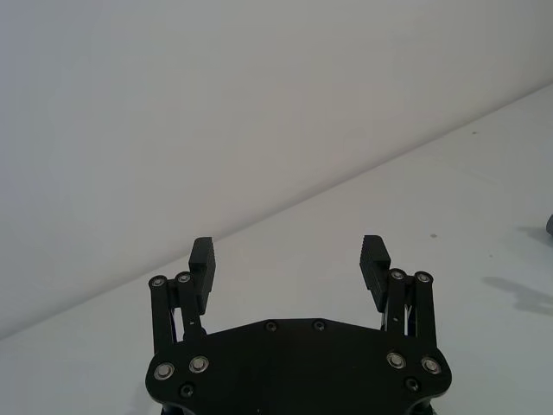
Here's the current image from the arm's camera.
[request] Measured from the camera, is the spot at (16,124) farther than the spot at (370,135)?
A: No
B: Yes
[reply] A
[request] What is the distance between the camera and the spot at (508,113)?
A: 81.2 cm
B: 54.4 cm
[reply] B
[request] What distance separates the spot at (346,309) from the camera?
A: 25.3 cm
B: 14.1 cm
[reply] A
[request] Identify the one closer to the camera: the spot at (368,317) or the spot at (406,346).
A: the spot at (406,346)
B: the spot at (368,317)
[reply] A
[request] 10 cm — is the spot at (24,25) closer than that to the camera?
A: No
B: Yes
[reply] A
